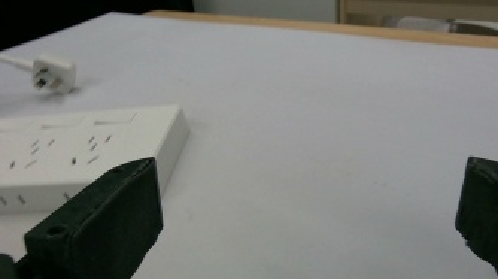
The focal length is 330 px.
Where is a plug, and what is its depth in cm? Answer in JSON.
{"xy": [52, 69], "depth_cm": 33.7}
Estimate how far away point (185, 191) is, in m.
0.209
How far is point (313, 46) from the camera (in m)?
0.382
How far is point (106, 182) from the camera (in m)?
0.075
